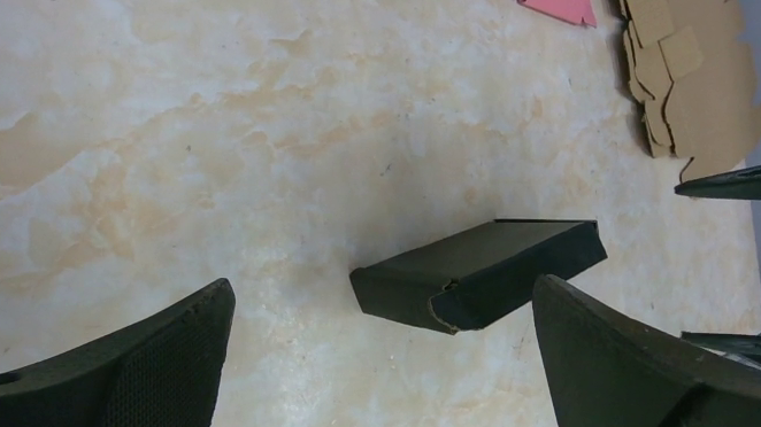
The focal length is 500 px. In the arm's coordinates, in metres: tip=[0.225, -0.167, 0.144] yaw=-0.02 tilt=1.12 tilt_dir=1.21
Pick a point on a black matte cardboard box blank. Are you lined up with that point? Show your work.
Black matte cardboard box blank: at (447, 286)
Going straight down, the gripper lands at: (239, 290)
Error right in the picture ≈ 0.072 m
Error up in the picture ≈ 0.002 m
Picture right, in the arm's axes = (cos(yaw), sin(yaw)) = (cos(-0.02), sin(-0.02)) = (1.000, -0.020)
Picture up, in the arm's axes = (-sin(yaw), cos(yaw)) = (0.020, 1.000)
Move = error right × picture right + error up × picture up = 0.072 × (1.000, -0.020) + 0.002 × (0.020, 1.000) = (0.072, 0.001) m
Goal = tip + move = (0.225, -0.167) + (0.072, 0.001) = (0.297, -0.166) m
Length of the move = √(0.072² + 0.001²) = 0.072 m
Lined up (within 0.02 m)? 0.072 ≥ 0.02, so no
